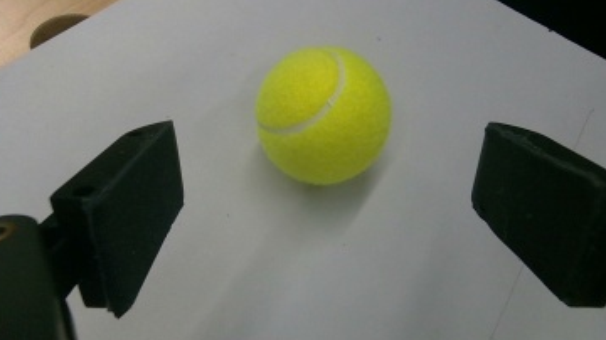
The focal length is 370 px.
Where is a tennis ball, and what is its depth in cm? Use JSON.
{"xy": [324, 108], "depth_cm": 15.1}
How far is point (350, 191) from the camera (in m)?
0.204
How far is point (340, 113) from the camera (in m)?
0.152
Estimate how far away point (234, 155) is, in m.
0.204
